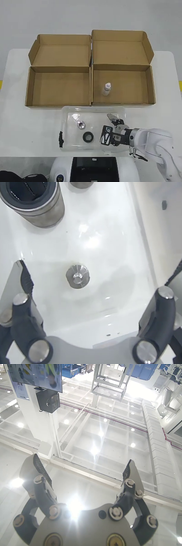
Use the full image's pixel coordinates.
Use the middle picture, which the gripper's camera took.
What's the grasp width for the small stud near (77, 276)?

2.3 centimeters

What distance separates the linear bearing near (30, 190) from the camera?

15.9 centimeters

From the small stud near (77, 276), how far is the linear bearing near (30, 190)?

11.0 centimeters

